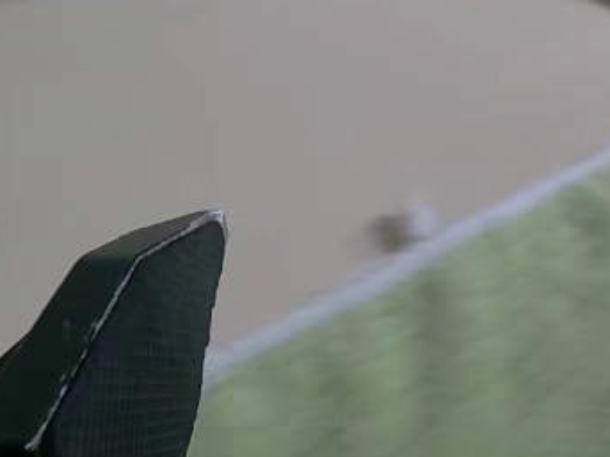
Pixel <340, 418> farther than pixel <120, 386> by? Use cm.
10.5 cm
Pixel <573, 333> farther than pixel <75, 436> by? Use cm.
15.0 cm
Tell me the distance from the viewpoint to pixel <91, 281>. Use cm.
7.6 cm
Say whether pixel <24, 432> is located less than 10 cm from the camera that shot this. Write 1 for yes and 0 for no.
1
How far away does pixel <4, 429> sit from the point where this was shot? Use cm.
6.2 cm
